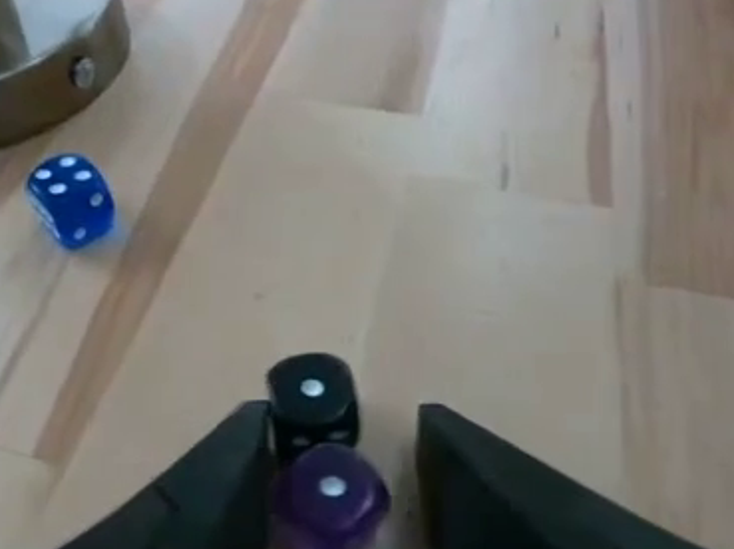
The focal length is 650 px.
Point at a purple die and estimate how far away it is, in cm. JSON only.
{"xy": [331, 498], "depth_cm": 8.9}
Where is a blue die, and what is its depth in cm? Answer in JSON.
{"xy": [70, 195], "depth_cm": 12.6}
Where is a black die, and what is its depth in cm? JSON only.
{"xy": [309, 378], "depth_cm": 10.2}
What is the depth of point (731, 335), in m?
0.117
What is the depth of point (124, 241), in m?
0.135
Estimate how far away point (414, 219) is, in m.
0.136
